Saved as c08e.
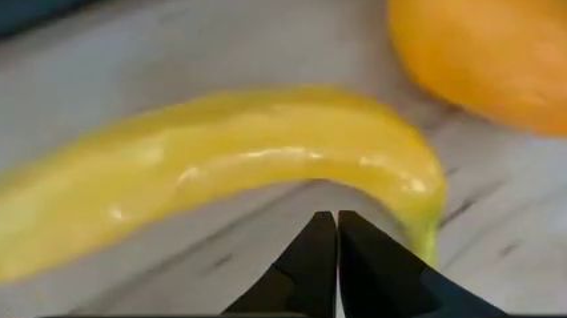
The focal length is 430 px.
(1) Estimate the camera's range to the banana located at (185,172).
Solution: 12.8 centimetres
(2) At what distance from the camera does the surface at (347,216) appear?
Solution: 10.2 centimetres
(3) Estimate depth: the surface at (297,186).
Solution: 18.3 centimetres
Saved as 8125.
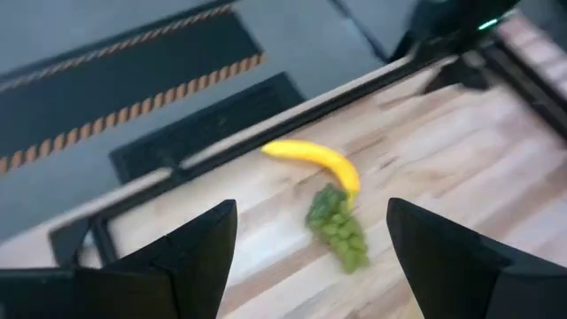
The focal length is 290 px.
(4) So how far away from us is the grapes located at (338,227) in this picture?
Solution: 45.8 centimetres
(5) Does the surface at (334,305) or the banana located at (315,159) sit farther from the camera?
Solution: the banana located at (315,159)
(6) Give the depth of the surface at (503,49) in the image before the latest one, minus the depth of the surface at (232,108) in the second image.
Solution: -75.5 centimetres
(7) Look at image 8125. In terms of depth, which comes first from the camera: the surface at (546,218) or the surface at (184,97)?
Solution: the surface at (546,218)
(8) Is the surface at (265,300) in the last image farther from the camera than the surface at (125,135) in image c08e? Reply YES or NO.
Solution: YES
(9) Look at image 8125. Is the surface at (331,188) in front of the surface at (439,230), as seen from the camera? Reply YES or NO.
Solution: NO
